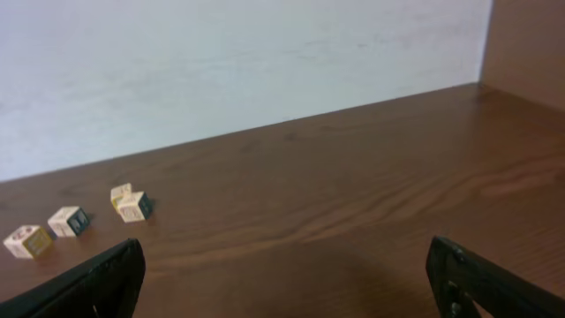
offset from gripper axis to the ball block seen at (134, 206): left by 20 centimetres / down by 15 centimetres
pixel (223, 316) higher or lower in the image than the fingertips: lower
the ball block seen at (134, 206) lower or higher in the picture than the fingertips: higher
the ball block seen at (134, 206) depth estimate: 39 centimetres
